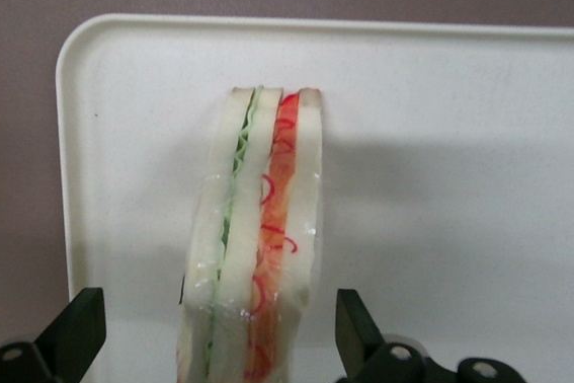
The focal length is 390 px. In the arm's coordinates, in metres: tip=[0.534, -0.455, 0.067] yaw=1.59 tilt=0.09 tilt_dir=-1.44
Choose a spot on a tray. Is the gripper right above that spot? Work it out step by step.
Tray: pixel (432, 123)
Spot straight below the gripper: (223, 294)
Error right in the image ≈ 0.102 m
Error up in the image ≈ 0.066 m
Image right, in the arm's axes = (cos(yaw), sin(yaw)) = (cos(1.59), sin(1.59)) = (-0.019, 1.000)
Image up, in the arm's axes = (-sin(yaw), cos(yaw)) = (-1.000, -0.019)
Move = error right * image right + error up * image up = 0.102 * (-0.019, 1.000) + 0.066 * (-1.000, -0.019) = (-0.068, 0.101) m
Target = tip + move = (0.534, -0.455) + (-0.068, 0.101) = (0.466, -0.354) m
Distance to move = sqrt((-0.068)^2 + 0.101^2) = 0.122 m
Lined up (within 0.02 m)? 0.122 >= 0.02, so no
